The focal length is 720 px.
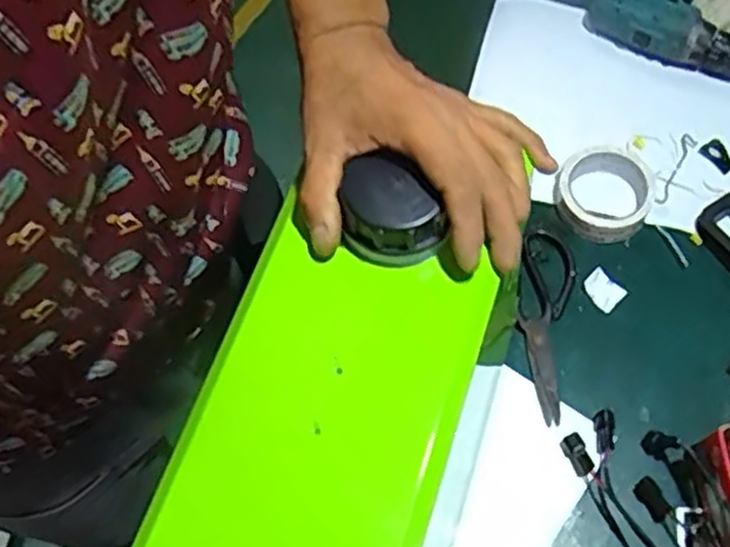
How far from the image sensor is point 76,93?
0.900 ft

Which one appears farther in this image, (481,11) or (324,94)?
(481,11)

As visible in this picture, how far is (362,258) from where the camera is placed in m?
0.426

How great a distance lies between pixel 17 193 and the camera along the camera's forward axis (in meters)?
0.270

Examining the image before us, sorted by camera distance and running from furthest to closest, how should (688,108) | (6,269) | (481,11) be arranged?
1. (481,11)
2. (688,108)
3. (6,269)

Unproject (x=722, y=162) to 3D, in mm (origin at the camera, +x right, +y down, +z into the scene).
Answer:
(385, -119, 754)

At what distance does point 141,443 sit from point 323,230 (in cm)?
36.4

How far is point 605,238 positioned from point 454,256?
0.361 meters

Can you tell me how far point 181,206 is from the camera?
0.377 meters

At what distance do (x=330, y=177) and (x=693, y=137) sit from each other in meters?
0.519

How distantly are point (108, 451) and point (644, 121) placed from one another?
25.06 inches

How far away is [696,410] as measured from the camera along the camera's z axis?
63.5cm

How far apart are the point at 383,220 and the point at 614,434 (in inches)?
14.01

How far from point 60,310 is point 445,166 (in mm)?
198

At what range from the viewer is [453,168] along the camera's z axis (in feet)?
1.280

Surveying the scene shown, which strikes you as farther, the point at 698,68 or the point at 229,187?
the point at 698,68

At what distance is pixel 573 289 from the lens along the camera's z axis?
27.64 inches

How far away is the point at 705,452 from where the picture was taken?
22.14 inches

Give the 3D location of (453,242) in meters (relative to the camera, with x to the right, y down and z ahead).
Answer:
(0.050, -0.016, 0.399)

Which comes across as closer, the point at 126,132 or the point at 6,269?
the point at 6,269

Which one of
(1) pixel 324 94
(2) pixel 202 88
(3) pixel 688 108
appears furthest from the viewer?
(3) pixel 688 108

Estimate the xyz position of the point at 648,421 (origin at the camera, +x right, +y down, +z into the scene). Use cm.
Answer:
(26.2, 13.6, 63.0)

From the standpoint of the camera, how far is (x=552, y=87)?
0.843 m
